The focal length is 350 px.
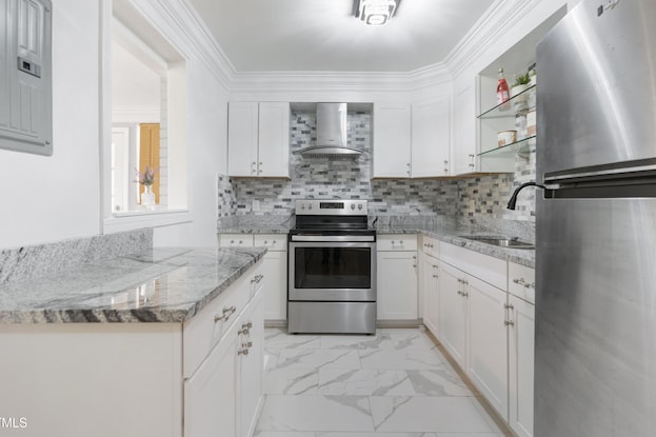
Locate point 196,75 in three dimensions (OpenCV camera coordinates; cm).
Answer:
(-96, -105, 253)

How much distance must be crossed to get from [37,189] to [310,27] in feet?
6.59

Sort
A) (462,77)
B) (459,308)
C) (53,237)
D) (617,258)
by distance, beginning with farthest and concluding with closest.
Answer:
(462,77) > (459,308) > (53,237) > (617,258)

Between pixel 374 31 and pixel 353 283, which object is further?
pixel 353 283

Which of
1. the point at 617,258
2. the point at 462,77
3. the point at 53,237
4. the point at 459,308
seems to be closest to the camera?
the point at 617,258

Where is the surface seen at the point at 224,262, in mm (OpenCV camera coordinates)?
(-408, 175, 1371)

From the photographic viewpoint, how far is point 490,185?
9.83 ft

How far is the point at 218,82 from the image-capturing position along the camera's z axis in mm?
3054

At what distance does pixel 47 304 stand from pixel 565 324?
4.19 ft

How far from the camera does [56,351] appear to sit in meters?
0.77

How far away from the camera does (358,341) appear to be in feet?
9.40

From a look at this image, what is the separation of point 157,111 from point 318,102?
9.81ft

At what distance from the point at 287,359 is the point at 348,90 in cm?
247

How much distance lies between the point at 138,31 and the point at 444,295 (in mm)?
2603

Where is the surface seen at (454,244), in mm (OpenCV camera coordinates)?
(861, 179, 2351)

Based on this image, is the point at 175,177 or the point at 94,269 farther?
the point at 175,177

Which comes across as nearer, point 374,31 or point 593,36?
point 593,36

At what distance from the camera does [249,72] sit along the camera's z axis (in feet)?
10.9

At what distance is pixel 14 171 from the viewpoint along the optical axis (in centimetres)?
109

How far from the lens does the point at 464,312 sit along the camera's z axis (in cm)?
219

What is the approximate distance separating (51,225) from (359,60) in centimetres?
260

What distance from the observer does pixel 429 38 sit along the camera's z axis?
8.69ft

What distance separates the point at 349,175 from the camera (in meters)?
3.66
